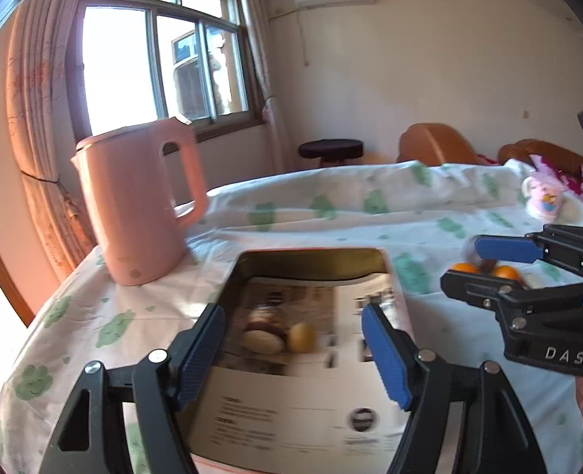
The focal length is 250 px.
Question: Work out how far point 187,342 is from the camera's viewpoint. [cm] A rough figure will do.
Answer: 8 cm

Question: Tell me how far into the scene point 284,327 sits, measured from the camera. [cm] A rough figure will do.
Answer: 19 cm

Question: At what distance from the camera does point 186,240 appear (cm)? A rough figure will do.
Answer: 39 cm

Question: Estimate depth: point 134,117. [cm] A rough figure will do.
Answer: 98 cm

